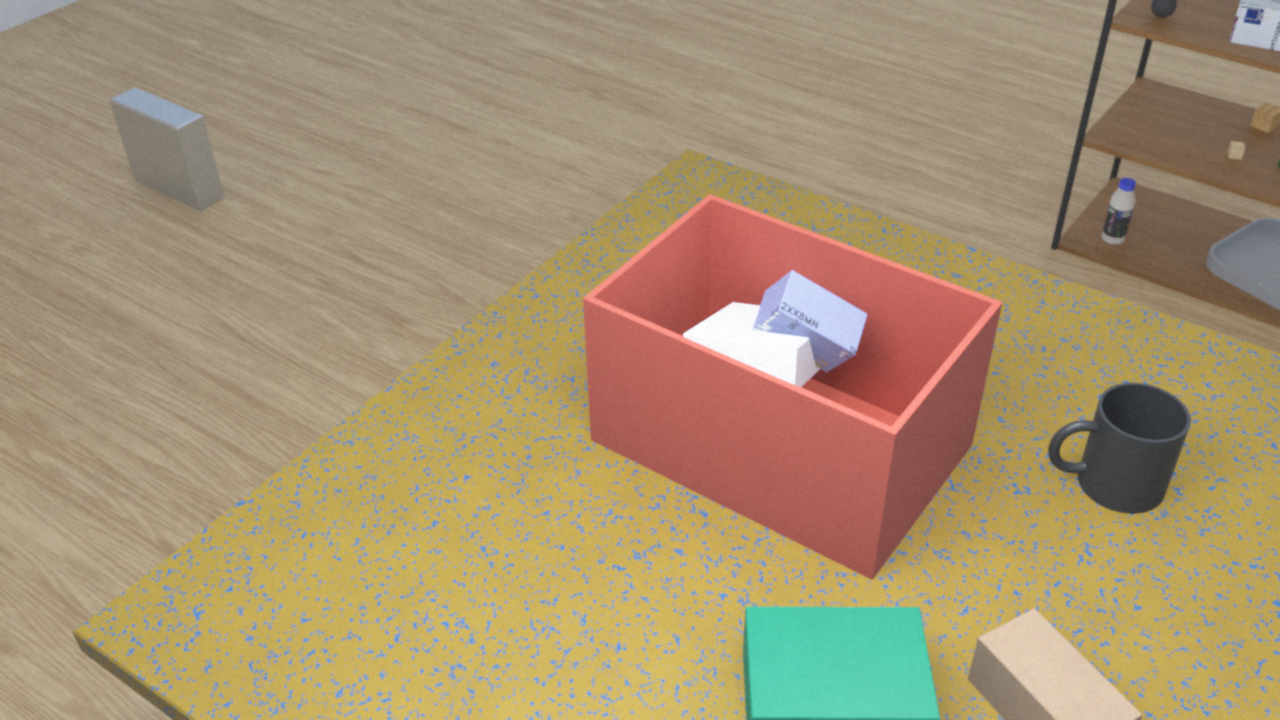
Is the surface at (732, 246) out past 2.1 m from the camera? Write 1 for yes and 0 for no.
Answer: 0
Is the box at pixel (812, 319) out past 0.87 m from the camera? Write 1 for yes and 0 for no.
Answer: 1
Is the surface at (95, 268) out past 2 m from the camera? Write 1 for yes and 0 for no.
Answer: 1
